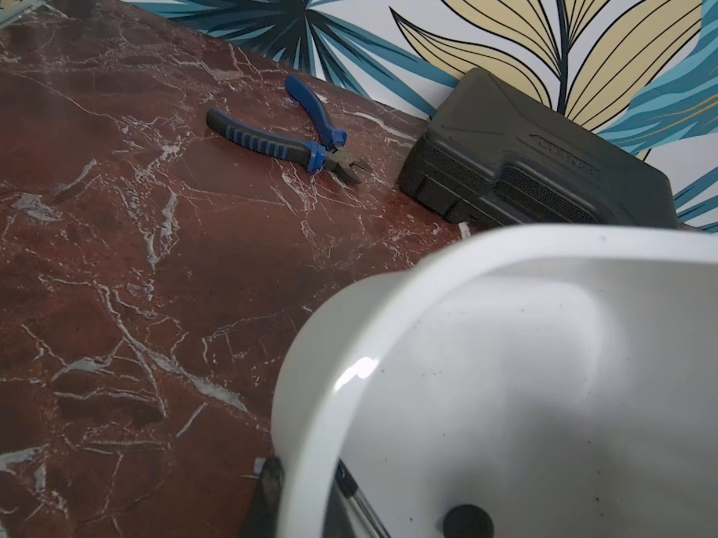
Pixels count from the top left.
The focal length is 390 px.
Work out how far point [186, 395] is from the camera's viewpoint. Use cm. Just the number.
20.4
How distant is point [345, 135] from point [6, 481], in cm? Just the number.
32.7
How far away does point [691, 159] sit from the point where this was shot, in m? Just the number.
0.533
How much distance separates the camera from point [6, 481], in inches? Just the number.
6.1
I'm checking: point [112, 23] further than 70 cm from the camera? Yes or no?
No.
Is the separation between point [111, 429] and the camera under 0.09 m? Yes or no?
No.
